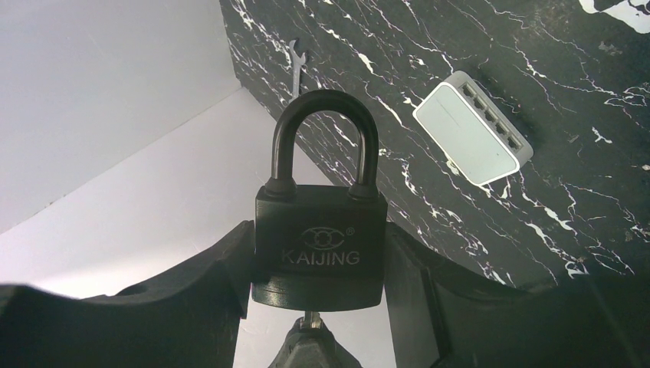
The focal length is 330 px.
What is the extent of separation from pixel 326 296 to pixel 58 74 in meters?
0.632

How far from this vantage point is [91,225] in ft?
2.366

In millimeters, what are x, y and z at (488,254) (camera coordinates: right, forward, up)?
(218, 442, -90)

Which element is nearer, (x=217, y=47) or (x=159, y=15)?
(x=159, y=15)

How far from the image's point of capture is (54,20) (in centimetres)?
47.5

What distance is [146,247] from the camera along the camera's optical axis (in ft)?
2.359

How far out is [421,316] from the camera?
0.087 meters

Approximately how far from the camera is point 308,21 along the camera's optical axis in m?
0.438

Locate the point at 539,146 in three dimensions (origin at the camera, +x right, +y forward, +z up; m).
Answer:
(0.183, 0.283, 0.035)

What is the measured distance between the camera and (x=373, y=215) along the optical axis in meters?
0.128

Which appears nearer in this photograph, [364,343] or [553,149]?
[553,149]

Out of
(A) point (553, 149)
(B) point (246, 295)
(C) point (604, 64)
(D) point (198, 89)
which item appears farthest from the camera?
(D) point (198, 89)

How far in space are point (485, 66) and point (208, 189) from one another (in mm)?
657

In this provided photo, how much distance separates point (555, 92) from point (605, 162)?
2.57 inches

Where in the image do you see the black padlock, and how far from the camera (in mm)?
[320, 245], 129 mm

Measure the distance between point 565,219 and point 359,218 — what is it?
0.914ft

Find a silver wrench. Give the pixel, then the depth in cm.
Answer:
[297, 65], 53.1 cm

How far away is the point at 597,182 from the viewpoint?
26.2 cm

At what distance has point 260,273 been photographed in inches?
5.32
